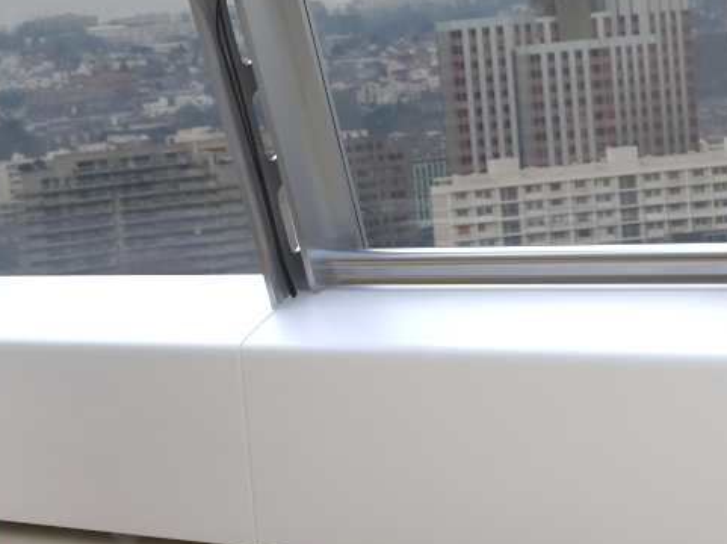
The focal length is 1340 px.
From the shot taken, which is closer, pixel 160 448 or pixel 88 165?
pixel 160 448

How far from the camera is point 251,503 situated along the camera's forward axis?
12.7 feet

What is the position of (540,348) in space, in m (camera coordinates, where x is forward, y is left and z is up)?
(3.35, -0.44, -0.19)

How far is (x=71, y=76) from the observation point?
436 cm

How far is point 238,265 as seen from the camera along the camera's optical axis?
4.38 meters

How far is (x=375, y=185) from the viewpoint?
4.00 meters

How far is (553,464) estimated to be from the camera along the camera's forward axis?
3366 mm

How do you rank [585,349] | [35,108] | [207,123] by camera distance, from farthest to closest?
1. [35,108]
2. [207,123]
3. [585,349]

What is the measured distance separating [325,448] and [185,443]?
478 millimetres

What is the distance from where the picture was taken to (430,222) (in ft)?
13.0

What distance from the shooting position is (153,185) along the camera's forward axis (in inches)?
173

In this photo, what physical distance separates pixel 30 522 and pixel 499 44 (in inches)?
82.5

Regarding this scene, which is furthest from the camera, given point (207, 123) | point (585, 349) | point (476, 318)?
point (207, 123)

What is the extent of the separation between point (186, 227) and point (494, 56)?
1306 mm

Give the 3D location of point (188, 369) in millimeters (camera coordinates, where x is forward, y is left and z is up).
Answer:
(3897, 500, -275)

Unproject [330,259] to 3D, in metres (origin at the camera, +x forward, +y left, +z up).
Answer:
(3.98, 0.10, 0.04)

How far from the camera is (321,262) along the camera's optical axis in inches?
157

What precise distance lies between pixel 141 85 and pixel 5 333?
2.91ft

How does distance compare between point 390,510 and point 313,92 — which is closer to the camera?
point 390,510

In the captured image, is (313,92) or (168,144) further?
(168,144)

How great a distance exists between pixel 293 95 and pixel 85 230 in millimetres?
1135

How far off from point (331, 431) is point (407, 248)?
1.88 ft

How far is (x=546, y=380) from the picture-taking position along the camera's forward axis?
334 centimetres
